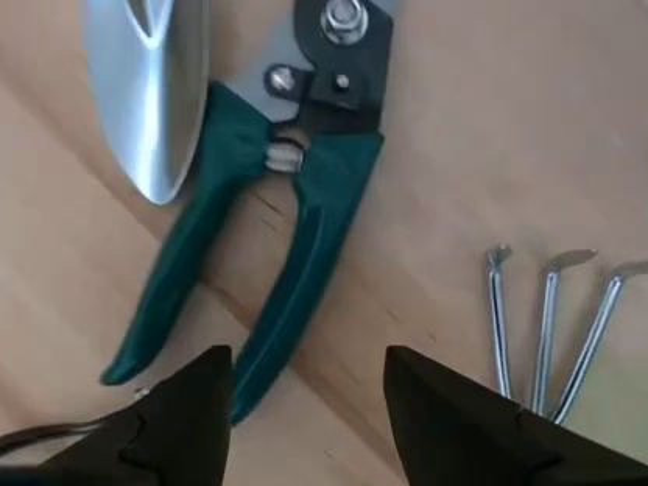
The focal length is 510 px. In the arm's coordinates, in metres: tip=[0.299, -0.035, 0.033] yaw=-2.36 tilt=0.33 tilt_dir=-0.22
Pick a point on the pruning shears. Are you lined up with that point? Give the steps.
Pruning shears: pixel (323, 229)
Spot straight below the gripper: (326, 337)
Gap right in the picture ≈ 0.000 m
Gap up in the picture ≈ 0.031 m
Picture right, in the arm's axes = (cos(yaw), sin(yaw)) = (cos(-2.36), sin(-2.36)) = (-0.710, -0.704)
Picture up, in the arm's axes = (-sin(yaw), cos(yaw)) = (0.704, -0.710)
Move = gap right × picture right + gap up × picture up = 0.000 × (-0.710, -0.704) + 0.031 × (0.704, -0.710) = (0.022, -0.022) m
Target = tip + move = (0.299, -0.035) + (0.022, -0.022) = (0.321, -0.057) m
Length of the move = √(0.022² + (-0.022)²) = 0.031 m
Lined up (within 0.02 m)? 0.031 ≥ 0.02, so no
